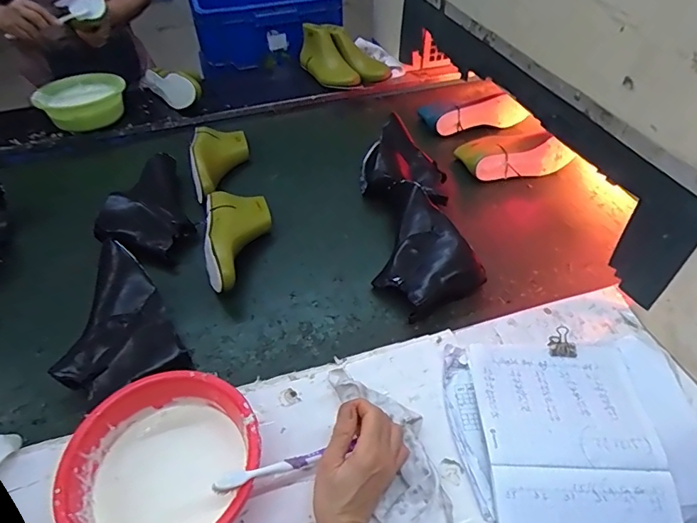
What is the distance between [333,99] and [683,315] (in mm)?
905

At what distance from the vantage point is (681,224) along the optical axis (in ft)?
1.862

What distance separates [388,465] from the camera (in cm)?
48.0

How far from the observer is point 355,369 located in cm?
62.0

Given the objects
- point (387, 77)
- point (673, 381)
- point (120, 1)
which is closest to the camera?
point (673, 381)

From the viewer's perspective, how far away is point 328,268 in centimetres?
80.1

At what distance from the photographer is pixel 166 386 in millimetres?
536

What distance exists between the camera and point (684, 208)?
560mm

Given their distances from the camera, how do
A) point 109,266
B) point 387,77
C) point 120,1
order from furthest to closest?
point 120,1, point 387,77, point 109,266

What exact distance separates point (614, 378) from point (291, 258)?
50.4 centimetres

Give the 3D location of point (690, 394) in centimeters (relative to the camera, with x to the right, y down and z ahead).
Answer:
(43.0, 16.7, 59.2)

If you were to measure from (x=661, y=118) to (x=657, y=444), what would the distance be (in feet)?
1.262

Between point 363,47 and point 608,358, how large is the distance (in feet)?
3.314

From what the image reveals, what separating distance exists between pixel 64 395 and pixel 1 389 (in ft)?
0.311

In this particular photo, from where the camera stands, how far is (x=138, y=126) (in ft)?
3.552

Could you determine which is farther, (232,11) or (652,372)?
(232,11)

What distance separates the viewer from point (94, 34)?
1186 mm

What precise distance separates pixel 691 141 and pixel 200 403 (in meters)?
0.637

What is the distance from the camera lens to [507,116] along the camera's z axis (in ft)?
3.561

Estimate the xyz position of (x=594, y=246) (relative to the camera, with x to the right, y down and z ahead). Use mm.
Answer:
(421, -25, 808)

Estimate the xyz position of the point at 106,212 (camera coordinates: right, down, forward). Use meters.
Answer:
(-0.421, -0.085, 0.818)

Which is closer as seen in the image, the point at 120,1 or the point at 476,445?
the point at 476,445

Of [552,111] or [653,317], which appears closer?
[653,317]
